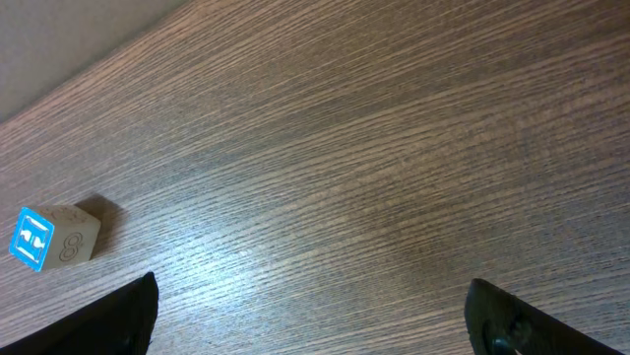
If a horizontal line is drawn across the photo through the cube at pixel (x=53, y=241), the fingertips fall below it.
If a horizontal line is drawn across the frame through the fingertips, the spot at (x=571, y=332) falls below it.
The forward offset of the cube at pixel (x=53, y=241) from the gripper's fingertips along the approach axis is 0.073 meters.
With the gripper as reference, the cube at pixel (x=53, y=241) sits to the left.
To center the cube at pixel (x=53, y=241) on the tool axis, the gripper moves 0.145 meters left and 0.035 meters down.
